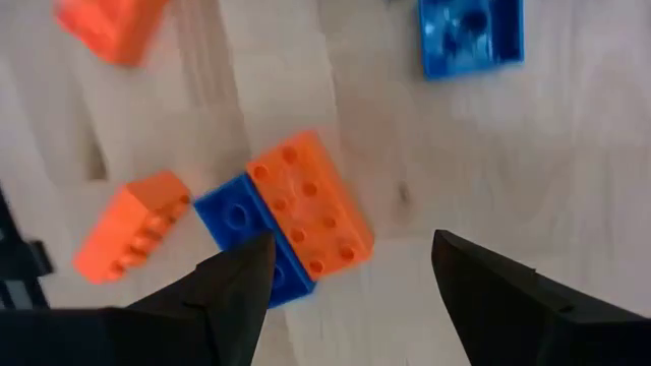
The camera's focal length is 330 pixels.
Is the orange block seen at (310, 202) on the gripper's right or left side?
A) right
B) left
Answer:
B
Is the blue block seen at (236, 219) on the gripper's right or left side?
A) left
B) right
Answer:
A
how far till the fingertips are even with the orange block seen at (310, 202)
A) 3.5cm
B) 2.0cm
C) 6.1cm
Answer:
A
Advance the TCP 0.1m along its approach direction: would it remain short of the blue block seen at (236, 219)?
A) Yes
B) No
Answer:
B
